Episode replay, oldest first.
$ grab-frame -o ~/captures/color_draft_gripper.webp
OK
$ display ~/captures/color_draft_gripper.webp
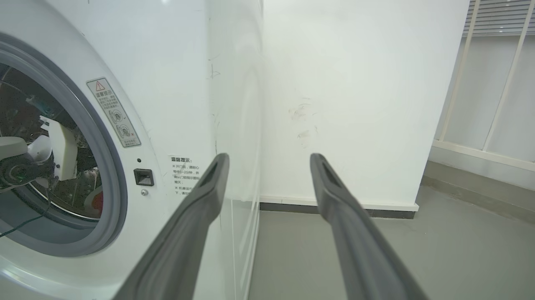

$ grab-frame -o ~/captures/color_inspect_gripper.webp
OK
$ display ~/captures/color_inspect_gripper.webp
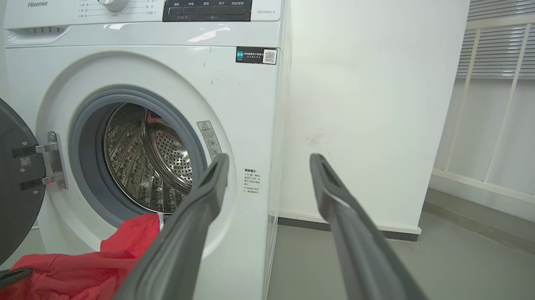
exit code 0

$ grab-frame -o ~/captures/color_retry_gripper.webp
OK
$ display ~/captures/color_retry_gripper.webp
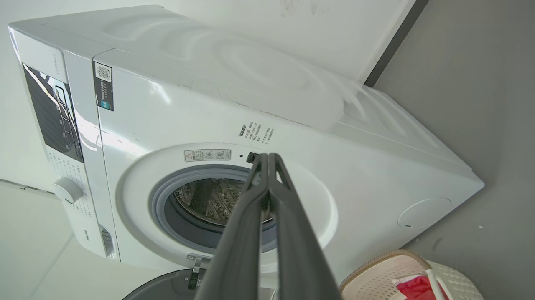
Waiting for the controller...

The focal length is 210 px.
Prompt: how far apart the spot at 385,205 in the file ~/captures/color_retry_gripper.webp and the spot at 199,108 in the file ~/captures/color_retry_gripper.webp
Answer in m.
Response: Looks like 0.410 m.

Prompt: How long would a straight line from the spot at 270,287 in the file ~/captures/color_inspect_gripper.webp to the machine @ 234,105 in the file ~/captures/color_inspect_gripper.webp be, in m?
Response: Looks like 0.699 m.

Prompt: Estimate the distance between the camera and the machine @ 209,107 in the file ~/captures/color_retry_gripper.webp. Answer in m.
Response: 0.293 m or so.

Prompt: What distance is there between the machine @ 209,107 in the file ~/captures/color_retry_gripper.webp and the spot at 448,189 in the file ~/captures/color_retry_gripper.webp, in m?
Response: Straight line: 0.492 m.

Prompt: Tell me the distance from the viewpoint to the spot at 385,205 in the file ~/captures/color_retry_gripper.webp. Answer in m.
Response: Its depth is about 0.430 m.

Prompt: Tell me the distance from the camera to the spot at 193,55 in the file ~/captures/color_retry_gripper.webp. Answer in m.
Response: The depth is 0.383 m.

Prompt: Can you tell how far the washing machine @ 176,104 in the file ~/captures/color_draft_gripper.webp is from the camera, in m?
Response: Roughly 0.203 m from the viewpoint.

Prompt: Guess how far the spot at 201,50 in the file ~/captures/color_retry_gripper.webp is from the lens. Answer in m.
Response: The depth is 0.426 m.

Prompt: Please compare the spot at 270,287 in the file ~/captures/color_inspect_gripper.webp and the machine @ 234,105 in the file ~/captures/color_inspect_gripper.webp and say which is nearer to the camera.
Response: the machine @ 234,105 in the file ~/captures/color_inspect_gripper.webp

